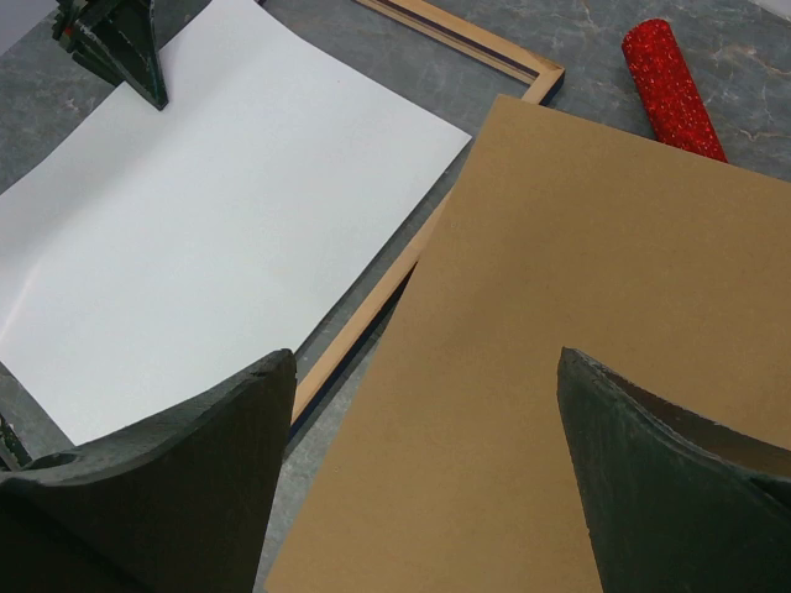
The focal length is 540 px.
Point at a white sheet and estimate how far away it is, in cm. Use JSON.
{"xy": [160, 260], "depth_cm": 47.5}
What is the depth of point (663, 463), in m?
0.082
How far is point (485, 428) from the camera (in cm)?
36.5
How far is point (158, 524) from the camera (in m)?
0.075
